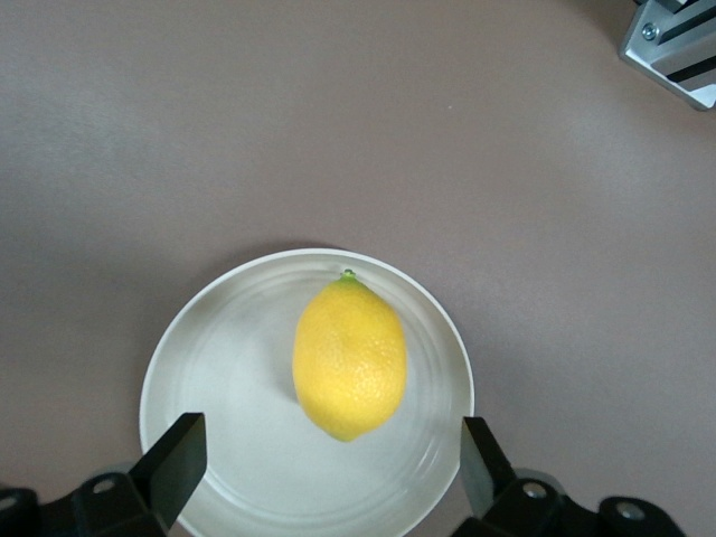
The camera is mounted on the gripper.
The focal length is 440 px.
Q: Can you estimate how far the lemon seen at (348, 358) is from pixel (169, 483)? Answer in a sentence.
A: The 3D distance between pixel (169, 483) and the lemon seen at (348, 358) comes to 4.2 in.
Q: How much distance separates the camera from the lemon seen at (348, 358)? Answer in a sentence.
A: As far as I can tell, the lemon seen at (348, 358) is 8.5 in from the camera.
Q: Need to know the nearer one: pixel (529, 305) or pixel (73, 203). Answer in a sentence.
A: Between pixel (529, 305) and pixel (73, 203), the lens is nearest to pixel (73, 203).
Q: Is pixel (345, 43) nearer to the camera than pixel (169, 483), or the other way round? Answer in a sentence.
A: The nearer to the camera, of pixel (169, 483) and pixel (345, 43), is pixel (169, 483).
Q: What's the depth to pixel (477, 491)? Tell me briefly.
A: The depth of pixel (477, 491) is 5.1 in.
